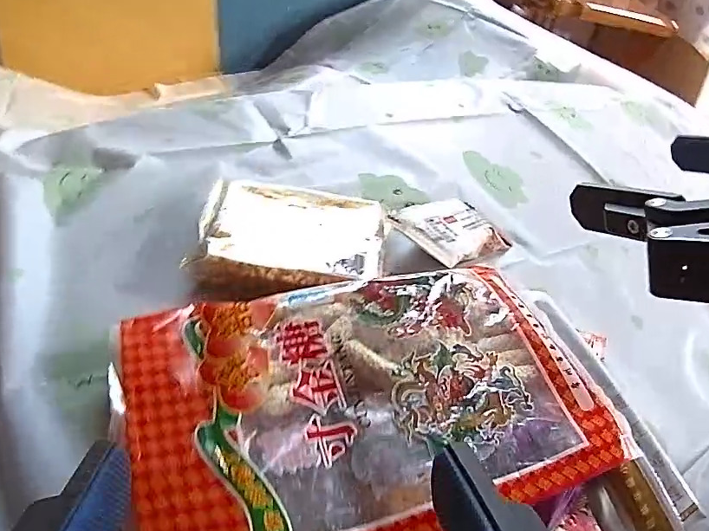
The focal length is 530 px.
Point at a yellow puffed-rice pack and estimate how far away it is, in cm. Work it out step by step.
Pixel: (293, 229)
Edges: (200, 240), (383, 240)
Size in pixels = 383 - 200 = 183 px
True size: about 10.0 cm
Depth = focal length * true size / size in pixels = 530 * 10.0 / 183 = 29.0 cm
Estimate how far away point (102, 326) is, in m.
0.263
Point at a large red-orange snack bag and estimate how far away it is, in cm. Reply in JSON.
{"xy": [354, 420], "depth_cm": 20.6}
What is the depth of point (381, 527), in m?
0.178
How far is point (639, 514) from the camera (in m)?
0.185
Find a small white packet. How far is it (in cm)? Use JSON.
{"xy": [449, 229], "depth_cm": 30.6}
